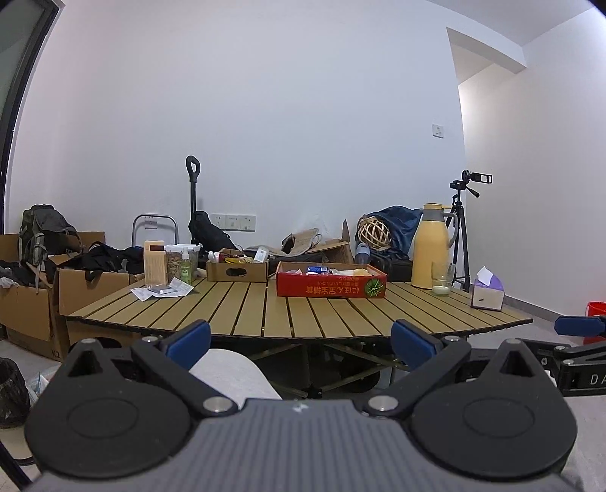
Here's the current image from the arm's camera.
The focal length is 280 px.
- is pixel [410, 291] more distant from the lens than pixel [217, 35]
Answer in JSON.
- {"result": false}
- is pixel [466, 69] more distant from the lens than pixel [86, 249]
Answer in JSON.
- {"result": true}
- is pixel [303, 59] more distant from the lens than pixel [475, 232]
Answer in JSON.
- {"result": false}
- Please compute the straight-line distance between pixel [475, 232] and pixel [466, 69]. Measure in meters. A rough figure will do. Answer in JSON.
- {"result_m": 2.0}
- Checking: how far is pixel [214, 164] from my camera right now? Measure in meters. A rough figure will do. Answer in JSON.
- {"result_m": 1.5}
